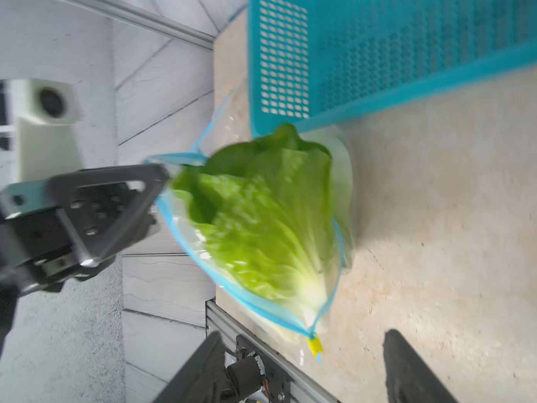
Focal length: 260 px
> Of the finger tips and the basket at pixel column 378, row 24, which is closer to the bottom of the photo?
the finger tips
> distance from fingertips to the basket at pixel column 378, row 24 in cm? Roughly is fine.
35 cm
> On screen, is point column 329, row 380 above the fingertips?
no
